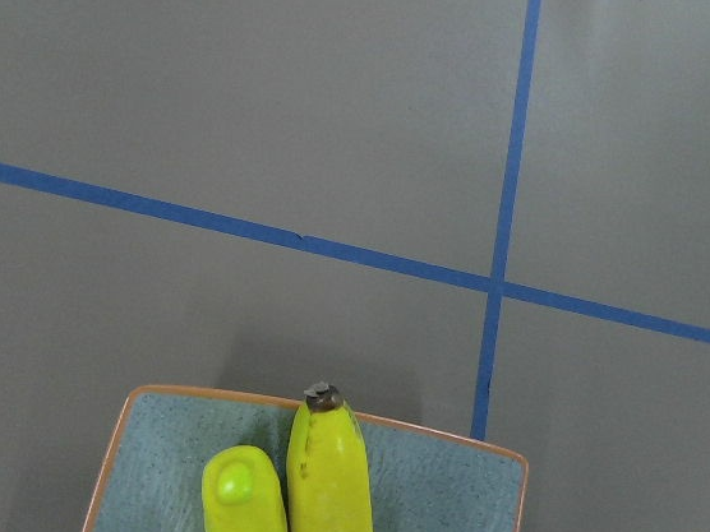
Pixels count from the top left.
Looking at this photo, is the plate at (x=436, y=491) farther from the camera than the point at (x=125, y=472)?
yes
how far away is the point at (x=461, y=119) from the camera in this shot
approx. 40.3 centimetres
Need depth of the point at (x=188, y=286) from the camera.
approx. 34.0 centimetres
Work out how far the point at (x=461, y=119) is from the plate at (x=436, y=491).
approx. 23.8 centimetres
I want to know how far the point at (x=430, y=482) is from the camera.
approx. 31.1 centimetres
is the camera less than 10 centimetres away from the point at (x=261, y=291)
no
